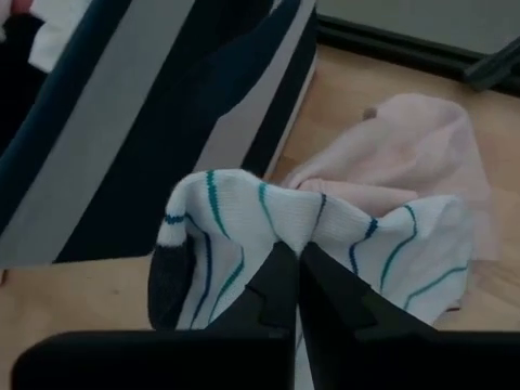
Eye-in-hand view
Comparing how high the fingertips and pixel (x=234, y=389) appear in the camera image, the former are higher.
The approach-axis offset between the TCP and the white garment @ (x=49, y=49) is 0.12 m.
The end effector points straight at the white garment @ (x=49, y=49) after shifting 0.13 m left and 0.06 m up.
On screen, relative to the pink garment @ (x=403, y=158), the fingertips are lower.
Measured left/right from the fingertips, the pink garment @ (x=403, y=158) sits 0.10 m right.
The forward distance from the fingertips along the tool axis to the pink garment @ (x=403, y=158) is 0.17 m.
